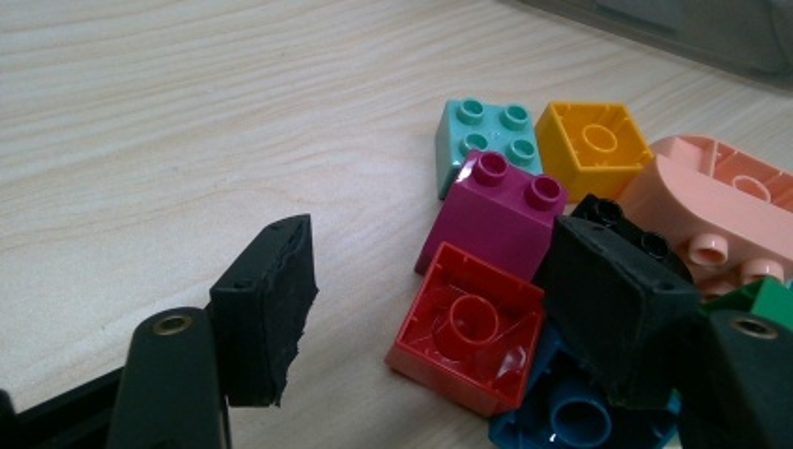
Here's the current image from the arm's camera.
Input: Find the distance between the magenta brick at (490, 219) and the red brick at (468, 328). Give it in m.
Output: approximately 0.030 meters
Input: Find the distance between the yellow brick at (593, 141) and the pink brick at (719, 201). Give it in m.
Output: approximately 0.043 meters
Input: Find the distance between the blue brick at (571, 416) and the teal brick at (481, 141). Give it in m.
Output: approximately 0.085 meters
